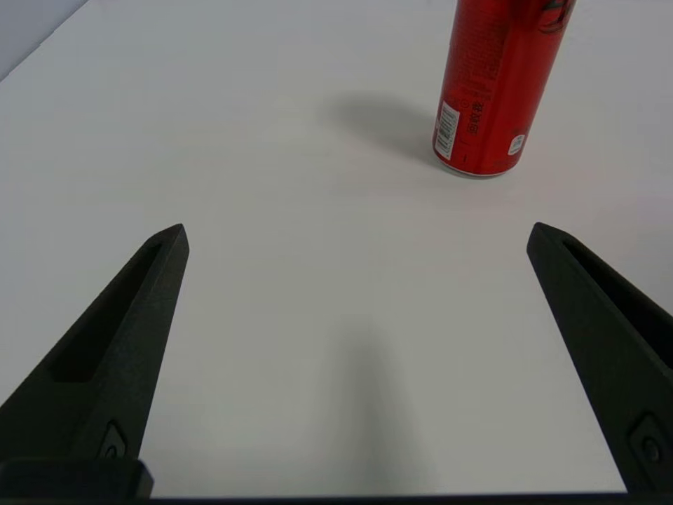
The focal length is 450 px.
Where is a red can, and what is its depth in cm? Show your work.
Location: (495, 84)
Edges: (444, 73), (543, 91)
Apparent size = √((543 − 444)² + (91 − 73)²) = 101 px
Actual size ≈ 5.5 cm
Depth = focal length × actual size ÷ apparent size = 450 × 5.5 ÷ 101 = 24.5 cm
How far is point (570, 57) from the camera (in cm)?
41.7
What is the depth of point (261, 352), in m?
0.197
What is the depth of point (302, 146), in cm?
31.2
